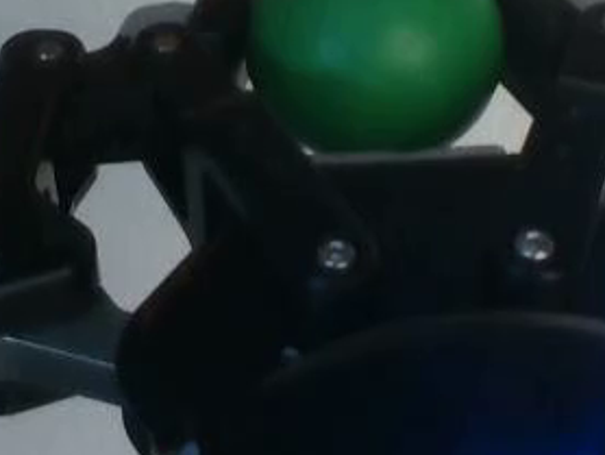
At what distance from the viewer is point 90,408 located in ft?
2.046

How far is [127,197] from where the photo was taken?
0.556 meters

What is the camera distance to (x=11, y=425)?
627 mm

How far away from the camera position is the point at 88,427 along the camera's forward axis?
0.629 metres

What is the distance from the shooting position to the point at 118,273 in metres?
0.577

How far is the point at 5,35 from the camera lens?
1.676 feet
